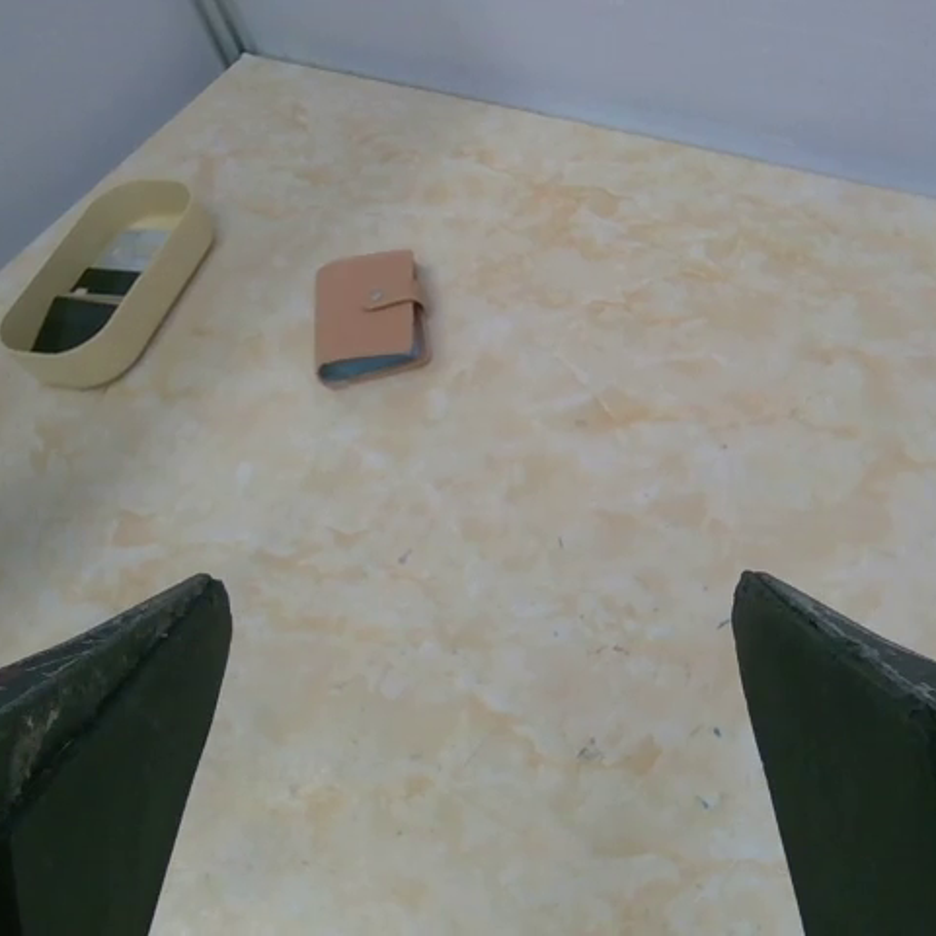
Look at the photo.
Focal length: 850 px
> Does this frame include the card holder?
yes
